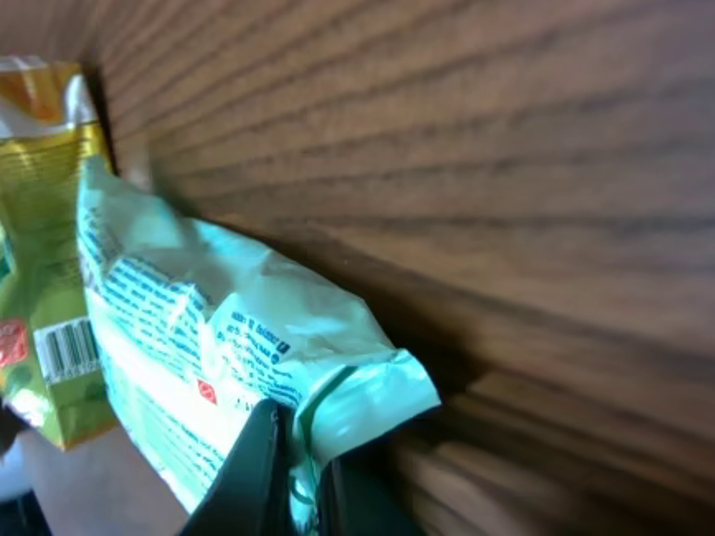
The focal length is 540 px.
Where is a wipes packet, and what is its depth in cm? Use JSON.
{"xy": [22, 121], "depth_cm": 17.8}
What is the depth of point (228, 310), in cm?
10.5
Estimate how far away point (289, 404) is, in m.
0.09
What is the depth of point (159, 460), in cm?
14.0
